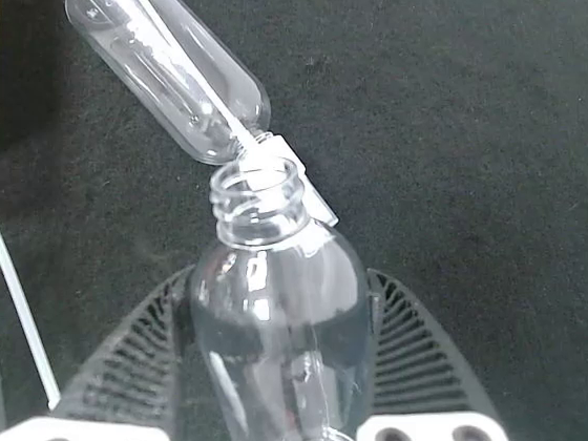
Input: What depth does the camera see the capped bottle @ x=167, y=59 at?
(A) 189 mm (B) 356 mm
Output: A
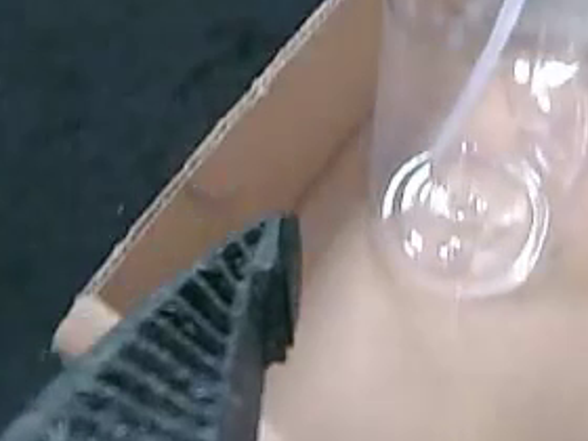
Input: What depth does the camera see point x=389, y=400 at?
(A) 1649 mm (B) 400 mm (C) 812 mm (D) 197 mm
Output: D
